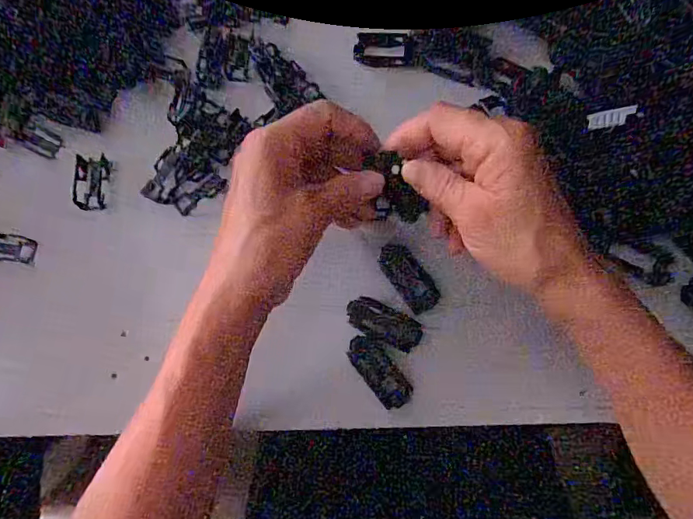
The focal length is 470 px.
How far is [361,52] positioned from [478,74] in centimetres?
9.1

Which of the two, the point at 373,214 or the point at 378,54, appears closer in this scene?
the point at 373,214

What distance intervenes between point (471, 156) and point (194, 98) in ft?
0.730

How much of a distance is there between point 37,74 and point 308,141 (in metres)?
0.251

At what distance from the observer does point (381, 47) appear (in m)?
0.364

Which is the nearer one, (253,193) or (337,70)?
(253,193)

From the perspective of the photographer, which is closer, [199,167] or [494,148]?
[494,148]

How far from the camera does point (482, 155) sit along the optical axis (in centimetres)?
23.1

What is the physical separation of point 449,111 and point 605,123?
141mm

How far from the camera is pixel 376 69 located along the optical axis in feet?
1.191

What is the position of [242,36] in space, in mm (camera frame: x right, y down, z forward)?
(-81, -174, 363)

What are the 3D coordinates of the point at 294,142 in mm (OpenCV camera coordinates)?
(-28, -62, 248)

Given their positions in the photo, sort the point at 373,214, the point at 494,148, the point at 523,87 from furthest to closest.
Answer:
the point at 523,87 > the point at 373,214 > the point at 494,148

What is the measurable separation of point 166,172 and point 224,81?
0.084 meters

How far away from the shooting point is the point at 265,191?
9.29 inches

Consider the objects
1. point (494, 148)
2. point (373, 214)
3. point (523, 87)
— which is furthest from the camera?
point (523, 87)

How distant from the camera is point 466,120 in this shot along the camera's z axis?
23.9cm

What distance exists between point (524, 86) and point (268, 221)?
23.1 centimetres

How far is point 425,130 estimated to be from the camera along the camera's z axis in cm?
24.9

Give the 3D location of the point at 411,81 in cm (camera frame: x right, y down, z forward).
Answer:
(5.0, -13.8, 36.1)

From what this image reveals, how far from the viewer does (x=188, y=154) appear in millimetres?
340

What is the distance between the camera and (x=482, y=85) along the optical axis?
13.90 inches

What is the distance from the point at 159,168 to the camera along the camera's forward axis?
33.8cm
